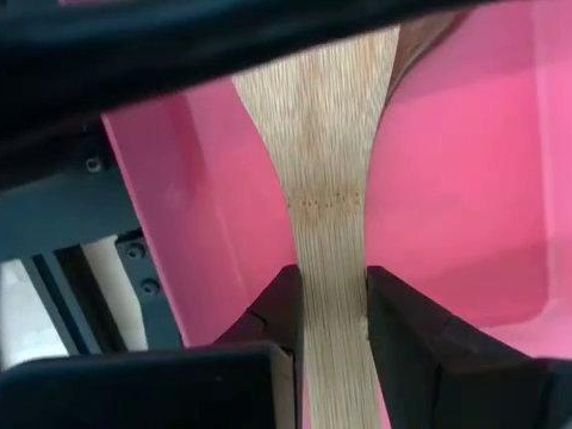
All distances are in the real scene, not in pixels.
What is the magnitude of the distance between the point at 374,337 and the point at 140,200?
98 mm

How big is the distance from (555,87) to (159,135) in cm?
18.6

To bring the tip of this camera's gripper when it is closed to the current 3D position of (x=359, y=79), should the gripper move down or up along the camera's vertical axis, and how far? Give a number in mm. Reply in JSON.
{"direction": "up", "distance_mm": 55}

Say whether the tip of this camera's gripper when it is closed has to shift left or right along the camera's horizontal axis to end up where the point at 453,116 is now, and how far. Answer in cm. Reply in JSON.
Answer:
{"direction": "right", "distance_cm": 6.5}

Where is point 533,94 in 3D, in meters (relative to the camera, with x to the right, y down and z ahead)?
(0.120, -0.058, 0.179)

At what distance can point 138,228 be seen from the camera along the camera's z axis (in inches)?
7.62

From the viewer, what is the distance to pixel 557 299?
0.676 feet

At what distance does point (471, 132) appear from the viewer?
187mm

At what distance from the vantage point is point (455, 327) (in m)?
0.068

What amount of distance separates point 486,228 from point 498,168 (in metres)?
0.032

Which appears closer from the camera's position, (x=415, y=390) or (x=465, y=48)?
(x=415, y=390)

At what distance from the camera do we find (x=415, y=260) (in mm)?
207

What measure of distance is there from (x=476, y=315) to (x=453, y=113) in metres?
0.114

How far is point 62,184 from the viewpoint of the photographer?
0.579 ft

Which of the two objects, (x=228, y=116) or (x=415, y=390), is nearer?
(x=415, y=390)

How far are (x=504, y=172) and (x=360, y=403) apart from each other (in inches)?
5.69

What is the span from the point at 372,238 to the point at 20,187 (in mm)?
158

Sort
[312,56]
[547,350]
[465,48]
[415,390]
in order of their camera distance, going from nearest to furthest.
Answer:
[415,390] → [312,56] → [465,48] → [547,350]

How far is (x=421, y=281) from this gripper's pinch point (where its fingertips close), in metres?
0.118

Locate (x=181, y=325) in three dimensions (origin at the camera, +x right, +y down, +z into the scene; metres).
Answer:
(-0.042, 0.045, 0.160)

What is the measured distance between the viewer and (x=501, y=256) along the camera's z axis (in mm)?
202

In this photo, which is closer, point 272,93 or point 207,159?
point 272,93

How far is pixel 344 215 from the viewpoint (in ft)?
0.338

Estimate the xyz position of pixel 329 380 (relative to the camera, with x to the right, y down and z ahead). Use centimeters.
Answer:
(1.2, 4.6, 10.6)

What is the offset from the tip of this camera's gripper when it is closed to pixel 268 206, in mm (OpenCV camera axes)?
(-26, -24, 97)

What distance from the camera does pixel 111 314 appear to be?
0.773 ft

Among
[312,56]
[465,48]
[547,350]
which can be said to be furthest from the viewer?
[547,350]
